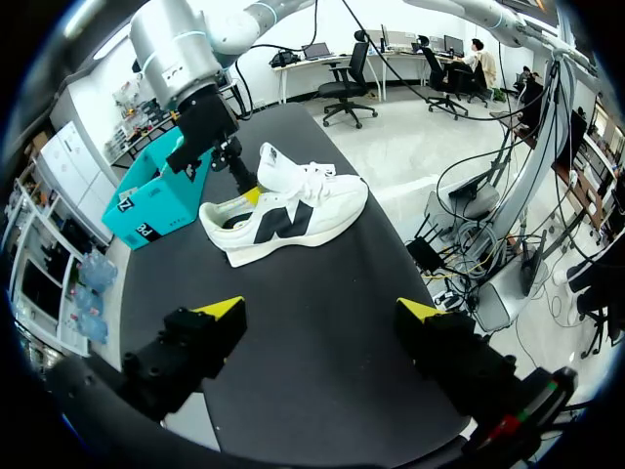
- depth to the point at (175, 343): 5.2 centimeters
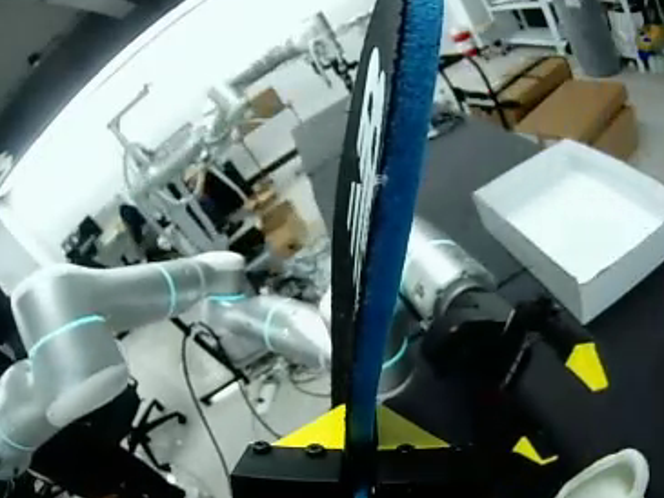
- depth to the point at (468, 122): 134.2 centimeters
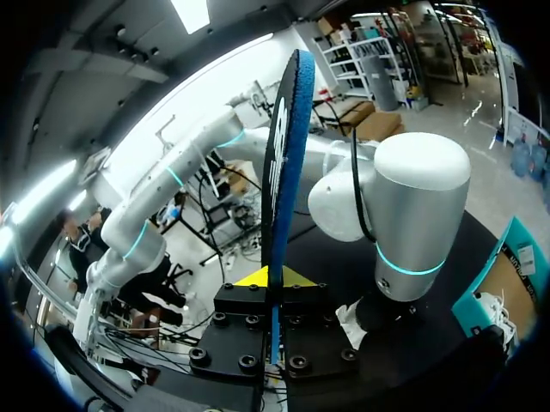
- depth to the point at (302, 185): 98.8 centimeters
